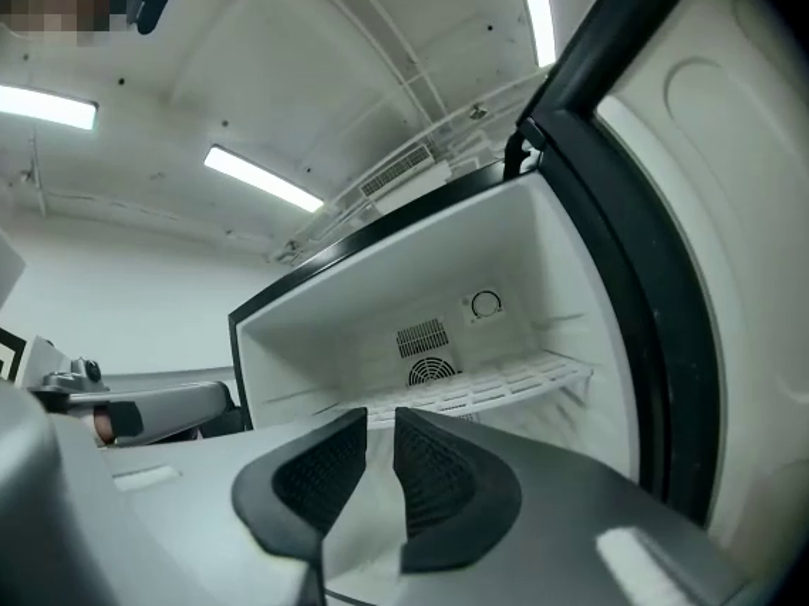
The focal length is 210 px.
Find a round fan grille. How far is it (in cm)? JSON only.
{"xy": [431, 369], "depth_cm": 34.9}
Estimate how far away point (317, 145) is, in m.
2.046
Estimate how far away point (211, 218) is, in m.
2.255
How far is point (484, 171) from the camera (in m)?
0.149
